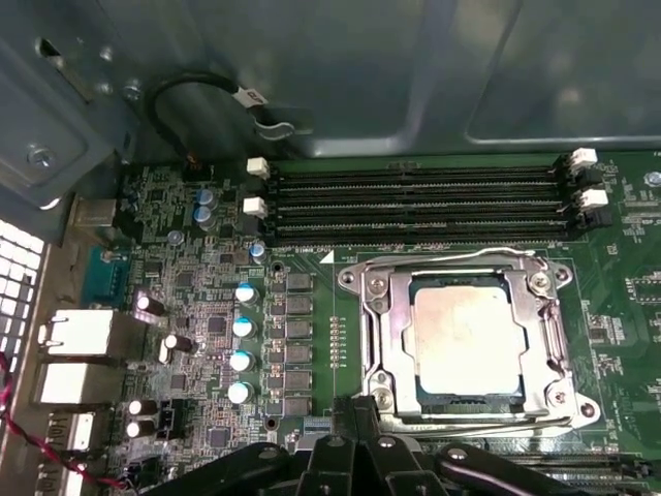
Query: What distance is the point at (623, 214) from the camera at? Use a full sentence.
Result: The camera is separated from the point at (623, 214) by 19.0 cm.
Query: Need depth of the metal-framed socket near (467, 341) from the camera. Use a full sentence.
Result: The estimated depth of the metal-framed socket near (467, 341) from the camera is 16.7 cm.
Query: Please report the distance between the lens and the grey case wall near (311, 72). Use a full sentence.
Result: Along the camera's viewing axis, the grey case wall near (311, 72) is 15.9 cm out.
